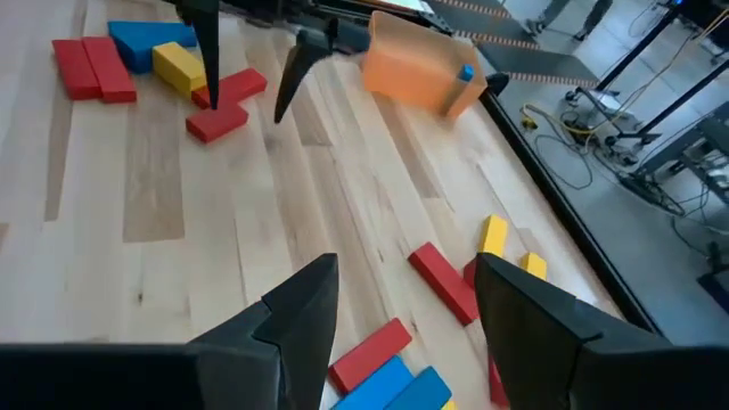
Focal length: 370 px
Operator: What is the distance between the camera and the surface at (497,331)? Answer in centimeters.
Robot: Its depth is about 9.1 centimeters.
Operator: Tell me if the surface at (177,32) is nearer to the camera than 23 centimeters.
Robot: no
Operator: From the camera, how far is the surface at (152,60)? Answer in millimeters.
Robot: 411 millimeters from the camera.
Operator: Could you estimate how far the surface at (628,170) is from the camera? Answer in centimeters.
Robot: The depth is 266.9 centimeters.
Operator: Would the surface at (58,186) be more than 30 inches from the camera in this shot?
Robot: no
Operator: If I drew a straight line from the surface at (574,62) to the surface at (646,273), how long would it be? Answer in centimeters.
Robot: It's about 246.8 centimeters.
